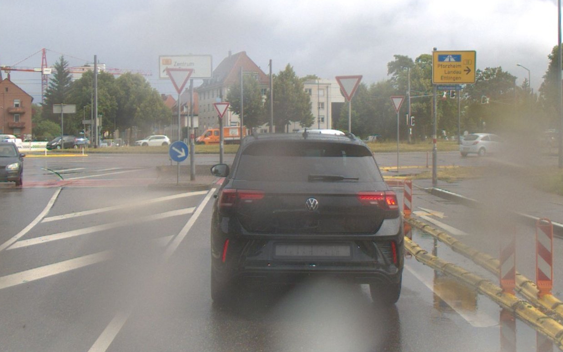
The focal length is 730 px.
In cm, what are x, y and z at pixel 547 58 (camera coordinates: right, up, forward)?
(892, 376, 2458)

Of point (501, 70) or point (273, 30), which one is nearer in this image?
point (273, 30)

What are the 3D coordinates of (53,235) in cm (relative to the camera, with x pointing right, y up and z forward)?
(-364, -91, 1176)

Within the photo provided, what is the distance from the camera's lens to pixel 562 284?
707 centimetres

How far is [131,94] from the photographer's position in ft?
81.3

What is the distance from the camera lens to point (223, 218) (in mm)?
6266

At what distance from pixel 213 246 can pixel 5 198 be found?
2098cm

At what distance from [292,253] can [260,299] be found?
17.6 inches

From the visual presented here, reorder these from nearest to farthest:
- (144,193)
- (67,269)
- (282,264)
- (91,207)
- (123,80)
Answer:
1. (282,264)
2. (67,269)
3. (91,207)
4. (144,193)
5. (123,80)

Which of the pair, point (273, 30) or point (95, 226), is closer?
point (95, 226)

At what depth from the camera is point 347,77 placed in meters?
21.3

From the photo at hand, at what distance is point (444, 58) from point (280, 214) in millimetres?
20477

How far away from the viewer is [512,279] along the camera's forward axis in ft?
24.1

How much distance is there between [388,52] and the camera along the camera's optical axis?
25623 millimetres

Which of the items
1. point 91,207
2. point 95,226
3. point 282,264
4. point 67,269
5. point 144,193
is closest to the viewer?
point 282,264

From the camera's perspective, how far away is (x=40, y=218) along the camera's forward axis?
573 inches

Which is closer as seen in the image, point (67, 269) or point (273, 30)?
point (67, 269)

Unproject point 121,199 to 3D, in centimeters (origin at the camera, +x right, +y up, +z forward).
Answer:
(-403, -57, 1845)

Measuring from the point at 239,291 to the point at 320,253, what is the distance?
0.75m

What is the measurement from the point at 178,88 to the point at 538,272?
15.3 m

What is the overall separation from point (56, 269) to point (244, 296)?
329cm

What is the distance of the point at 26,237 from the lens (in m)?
11.8

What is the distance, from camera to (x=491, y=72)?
2524cm
